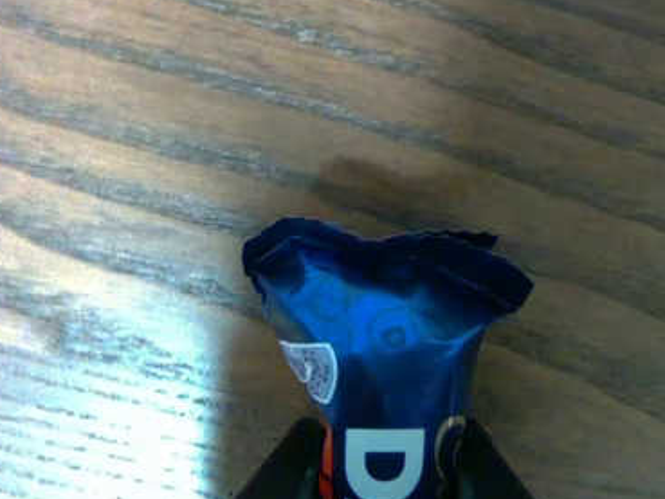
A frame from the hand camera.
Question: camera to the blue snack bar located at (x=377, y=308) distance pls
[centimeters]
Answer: Roughly 7.5cm.

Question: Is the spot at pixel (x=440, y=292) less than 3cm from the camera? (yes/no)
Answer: No

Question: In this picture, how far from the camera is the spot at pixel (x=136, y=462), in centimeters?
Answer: It's 10.2cm away.

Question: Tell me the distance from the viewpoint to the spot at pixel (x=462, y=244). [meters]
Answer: About 0.078m.

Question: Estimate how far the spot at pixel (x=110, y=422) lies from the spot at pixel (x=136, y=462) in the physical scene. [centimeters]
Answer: I get 0.8cm.

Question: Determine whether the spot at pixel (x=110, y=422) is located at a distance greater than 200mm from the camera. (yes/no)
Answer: No

